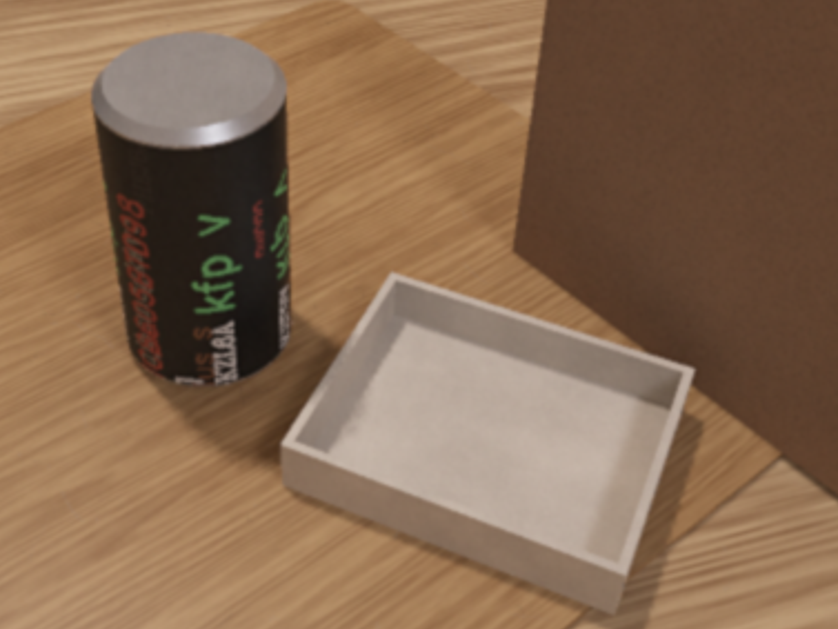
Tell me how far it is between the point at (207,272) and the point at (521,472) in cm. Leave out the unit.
13
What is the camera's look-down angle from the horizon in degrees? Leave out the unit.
45
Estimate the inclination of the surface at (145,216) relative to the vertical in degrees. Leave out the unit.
0
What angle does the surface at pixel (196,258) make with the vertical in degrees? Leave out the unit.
0
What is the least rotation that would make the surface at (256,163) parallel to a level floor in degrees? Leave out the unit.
90
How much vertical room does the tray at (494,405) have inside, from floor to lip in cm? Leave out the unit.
2
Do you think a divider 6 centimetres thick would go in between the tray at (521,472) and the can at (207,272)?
No.
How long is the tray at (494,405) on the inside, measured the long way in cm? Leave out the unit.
11
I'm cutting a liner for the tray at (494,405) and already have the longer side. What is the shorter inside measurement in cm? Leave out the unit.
9
